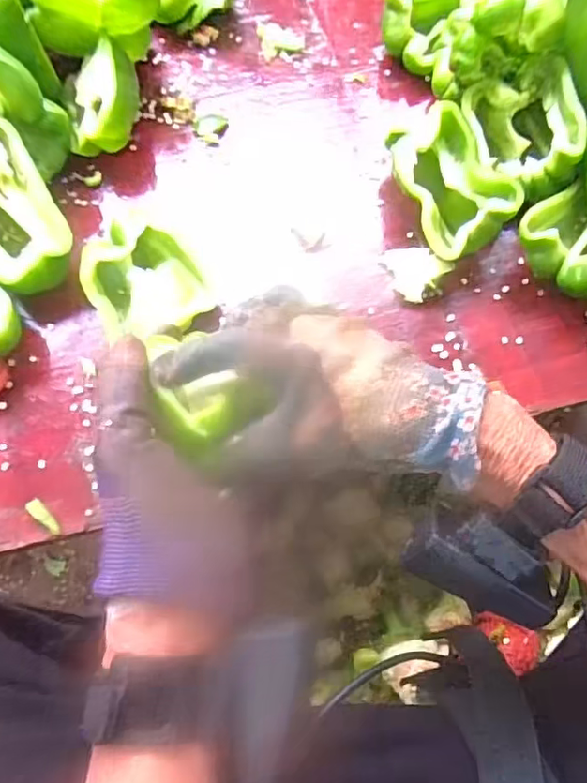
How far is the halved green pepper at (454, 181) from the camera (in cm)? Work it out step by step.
Endpoints: (413, 121), (492, 241)
Real span: about 10.2 cm
Apparent span = sqrt((492 - 413)^2 + (241 - 121)^2) = 144 px
Focal length: about 560 px
Depth = focal length * real span / apparent span = 560 * 10.2 / 144 = 39.7 cm
